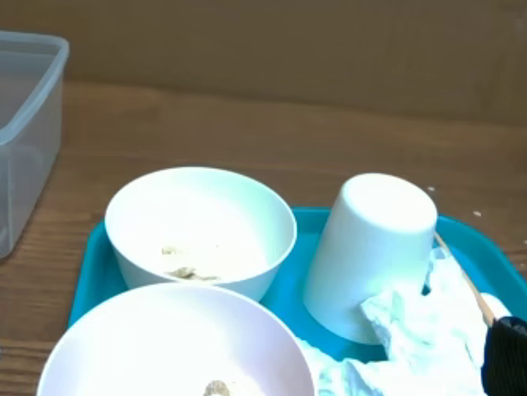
| lateral correction for the white cup | right |
| the white bowl @ (178, 334) forward offset from fingertips along the tool axis (centimeters) | 12 |
| the white bowl @ (178, 334) left or right of hand | left |
| the white cup distance along gripper axis (centimeters) | 16 |
